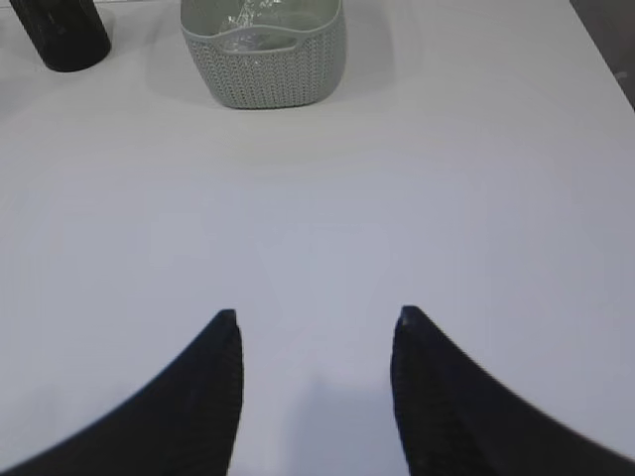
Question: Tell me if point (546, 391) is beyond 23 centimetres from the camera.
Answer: yes

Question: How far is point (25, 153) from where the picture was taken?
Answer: approximately 48.1 centimetres

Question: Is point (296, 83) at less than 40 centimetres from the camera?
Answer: no

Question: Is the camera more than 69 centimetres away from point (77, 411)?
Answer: no

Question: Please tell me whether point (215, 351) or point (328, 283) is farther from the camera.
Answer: point (328, 283)

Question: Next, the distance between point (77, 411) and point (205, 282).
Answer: approximately 12.0 centimetres

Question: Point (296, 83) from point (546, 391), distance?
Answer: approximately 33.5 centimetres

